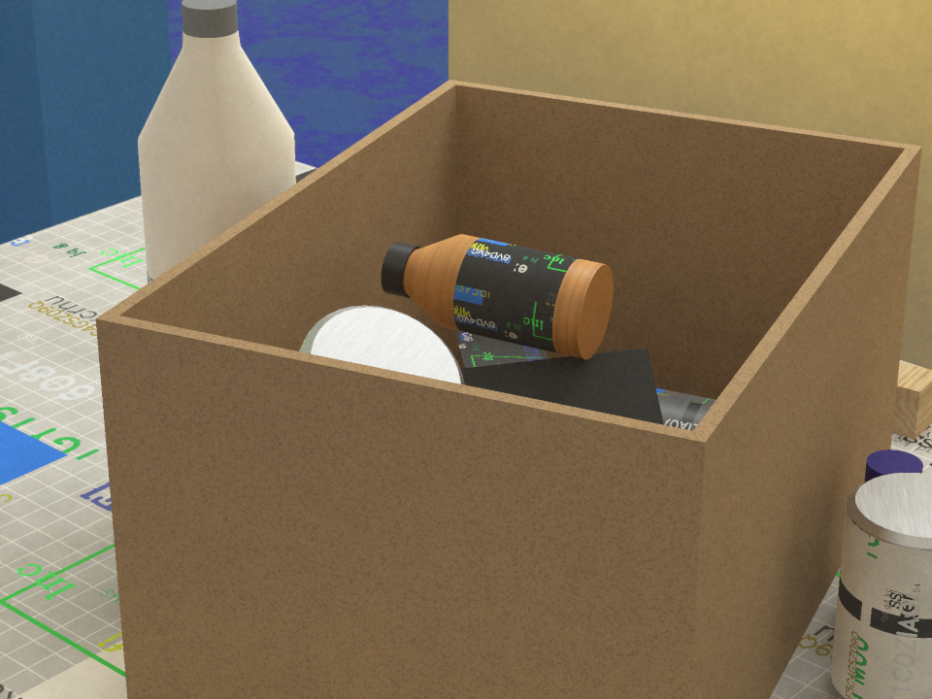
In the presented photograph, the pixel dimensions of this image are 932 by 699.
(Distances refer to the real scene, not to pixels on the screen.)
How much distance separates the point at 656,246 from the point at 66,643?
433mm

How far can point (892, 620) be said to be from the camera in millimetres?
1013

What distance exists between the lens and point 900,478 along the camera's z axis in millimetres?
1047

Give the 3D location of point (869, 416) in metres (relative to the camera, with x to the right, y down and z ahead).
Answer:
(0.233, 0.038, 1.177)

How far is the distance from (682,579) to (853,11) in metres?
0.893

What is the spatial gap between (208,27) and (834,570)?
465mm

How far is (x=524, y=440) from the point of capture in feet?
2.903

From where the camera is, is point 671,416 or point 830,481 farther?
point 671,416

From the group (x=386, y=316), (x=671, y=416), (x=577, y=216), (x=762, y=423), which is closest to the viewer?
(x=762, y=423)

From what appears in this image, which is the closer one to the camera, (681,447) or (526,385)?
(681,447)

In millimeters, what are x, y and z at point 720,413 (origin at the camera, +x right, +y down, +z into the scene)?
(109, 27, 872)

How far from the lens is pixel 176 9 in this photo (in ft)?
15.043

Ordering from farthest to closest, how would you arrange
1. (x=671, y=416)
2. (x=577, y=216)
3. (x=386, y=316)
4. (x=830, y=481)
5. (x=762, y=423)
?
(x=577, y=216)
(x=671, y=416)
(x=830, y=481)
(x=386, y=316)
(x=762, y=423)

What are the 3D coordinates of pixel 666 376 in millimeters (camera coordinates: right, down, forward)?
(128, 17, 1299)

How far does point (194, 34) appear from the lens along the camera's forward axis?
3.648ft

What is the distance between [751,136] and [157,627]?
0.460 metres

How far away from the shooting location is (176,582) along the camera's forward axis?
100.4cm

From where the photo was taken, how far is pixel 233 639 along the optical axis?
1003mm

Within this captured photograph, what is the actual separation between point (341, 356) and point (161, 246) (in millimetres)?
202

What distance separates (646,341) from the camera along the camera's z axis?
4.250 ft

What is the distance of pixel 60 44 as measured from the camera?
2.857m

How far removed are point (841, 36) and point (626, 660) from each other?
89.4 centimetres
